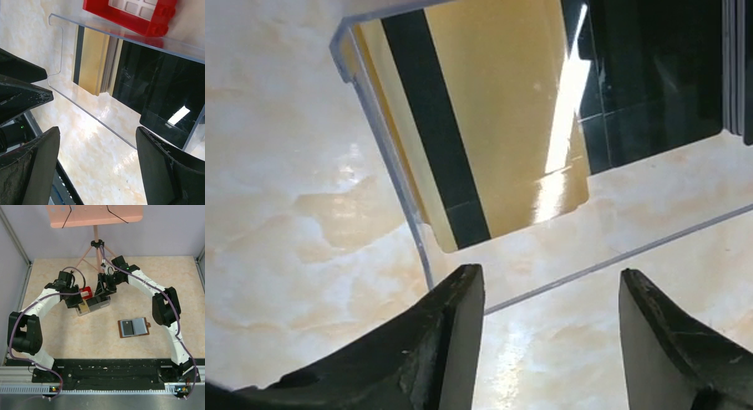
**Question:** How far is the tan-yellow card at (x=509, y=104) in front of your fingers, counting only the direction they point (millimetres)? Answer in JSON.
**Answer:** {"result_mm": 61}

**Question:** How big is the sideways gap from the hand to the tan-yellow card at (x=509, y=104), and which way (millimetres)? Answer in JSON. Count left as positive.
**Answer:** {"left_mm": 13}

